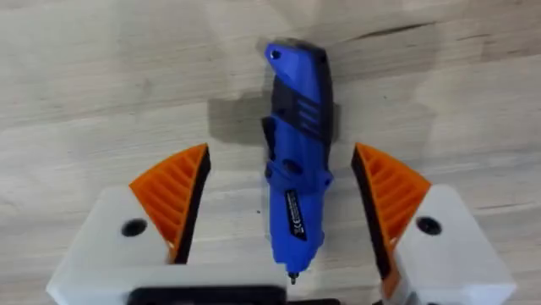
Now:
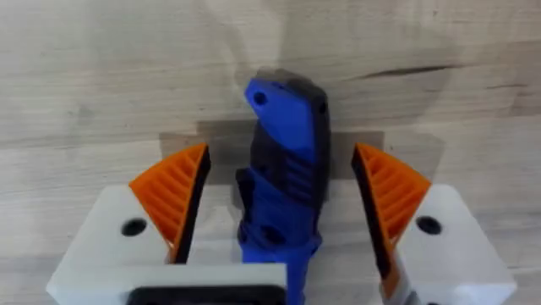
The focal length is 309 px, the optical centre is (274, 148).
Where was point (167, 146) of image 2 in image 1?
[212, 106]
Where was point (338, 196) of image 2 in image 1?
[346, 143]
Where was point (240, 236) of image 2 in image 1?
[267, 174]
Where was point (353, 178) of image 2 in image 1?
[356, 125]
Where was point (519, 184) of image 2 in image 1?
[500, 122]
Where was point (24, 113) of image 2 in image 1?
[105, 88]
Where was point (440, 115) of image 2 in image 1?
[422, 65]
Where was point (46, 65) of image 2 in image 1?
[121, 49]
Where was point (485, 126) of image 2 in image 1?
[462, 72]
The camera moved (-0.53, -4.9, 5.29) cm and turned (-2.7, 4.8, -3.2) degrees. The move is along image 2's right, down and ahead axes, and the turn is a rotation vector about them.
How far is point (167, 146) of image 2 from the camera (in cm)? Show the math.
In image 1: (212, 106)
Lens distortion: small
Corrected for the turn = (212, 106) rotated by (2.7, -4.8, 3.2) degrees = (187, 86)
Disparity in y = 86 − 146 = -60 px
Pixels from centre = 86 − 148 = -62 px
Depth = (focal length × move down − pixels from centre × move ahead) ÷ disparity = (309 × (-4.9) − (-62) × 5.29) ÷ (-60) = (-1514.1 − (-327.98)) ÷ (-60) = -1186.12 ÷ (-60) = 19.8 cm
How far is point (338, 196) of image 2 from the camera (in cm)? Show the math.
In image 1: (346, 143)
Lens distortion: small
Corrected for the turn = (346, 143) rotated by (2.7, -4.8, 3.2) degrees = (320, 132)
Disparity in y = 132 − 196 = -64 px
Pixels from centre = 132 − 148 = -16 px
Depth = (focal length × move down − pixels from centre × move ahead) ÷ disparity = (309 × (-4.9) − (-16) × 5.29) ÷ (-64) = (-1514.1 − (-84.64)) ÷ (-64) = -1429.46 ÷ (-64) = 22.3 cm
